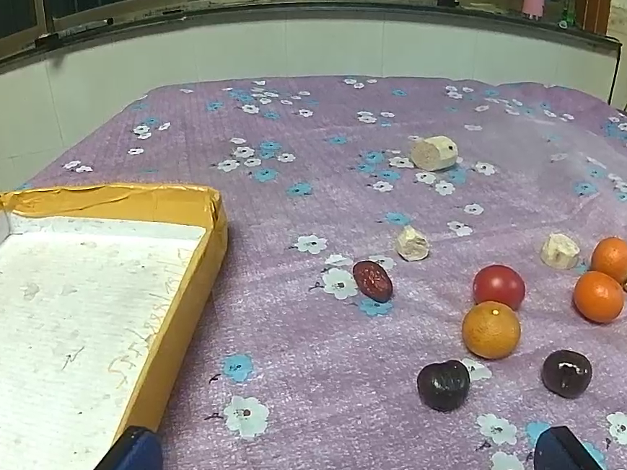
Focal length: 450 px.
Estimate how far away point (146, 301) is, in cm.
25.9
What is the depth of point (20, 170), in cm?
135.5
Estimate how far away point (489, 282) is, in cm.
24.9
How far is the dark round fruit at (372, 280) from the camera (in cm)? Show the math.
Physical size ≈ 2.9 cm
Edge pixels: (361, 261), (384, 302)
Size in pixels = √((384 - 361)² + (302 - 261)²) = 47 px
Distance from the camera = focal length · physical size / size in pixels = 450 · 2.9 / 47 = 27.8 cm
